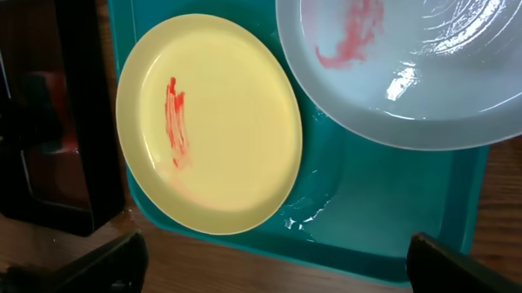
Depth-wise, along the approach, the blue-white plate at (434, 65) lies in front of the fingers by 0.12 m.
Aligning the TCP with the blue-white plate at (434, 65) requires a shift to the right.
In this camera frame, the fingers aim at the blue-white plate at (434, 65) once they move up.
